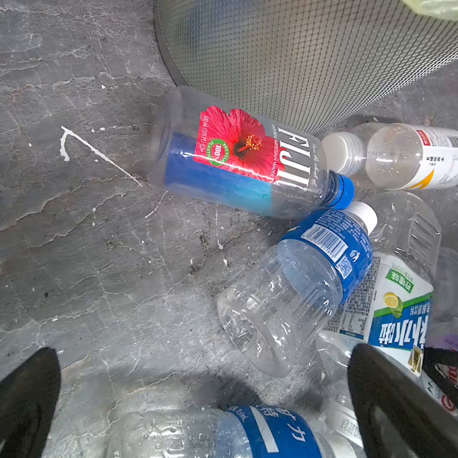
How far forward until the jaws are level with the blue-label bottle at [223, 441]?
approx. 2.9 centimetres
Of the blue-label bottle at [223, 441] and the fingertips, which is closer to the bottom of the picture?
the blue-label bottle at [223, 441]
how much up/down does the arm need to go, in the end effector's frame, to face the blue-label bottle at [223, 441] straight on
10.0 centimetres down
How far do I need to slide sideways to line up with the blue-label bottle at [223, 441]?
1.0 centimetres to the right
